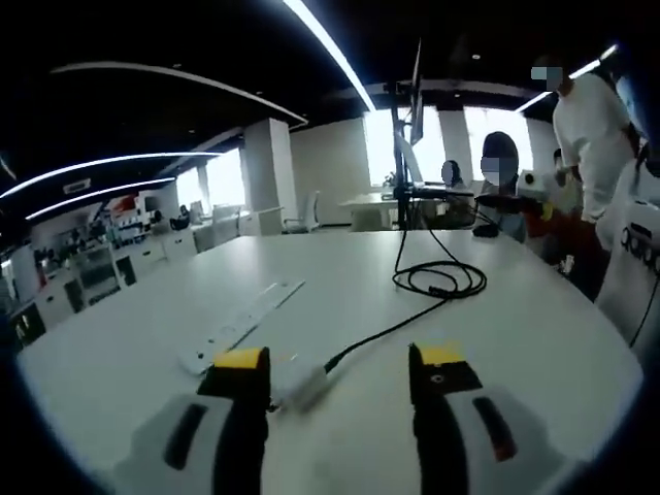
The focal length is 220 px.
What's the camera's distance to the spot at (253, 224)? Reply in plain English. Relative to the camera, the spot at (253, 224) sits at a depth of 2.964 m.
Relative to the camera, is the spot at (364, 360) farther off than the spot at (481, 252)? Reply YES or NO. NO
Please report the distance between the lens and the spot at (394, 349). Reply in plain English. Relative to the camera, the spot at (394, 349) sits at a depth of 0.224 m.
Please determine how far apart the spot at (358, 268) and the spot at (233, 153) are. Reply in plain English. Measured point to point, the spot at (358, 268) and the spot at (233, 153) are 6.116 m apart.
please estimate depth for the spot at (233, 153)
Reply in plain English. The camera is separated from the spot at (233, 153) by 5.198 m.
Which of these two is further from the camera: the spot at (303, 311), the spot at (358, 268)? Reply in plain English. As for the spot at (303, 311) and the spot at (358, 268), the farther away is the spot at (358, 268).
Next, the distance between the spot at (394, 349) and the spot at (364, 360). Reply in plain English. The real-world distance between the spot at (394, 349) and the spot at (364, 360) is approximately 0.038 m.
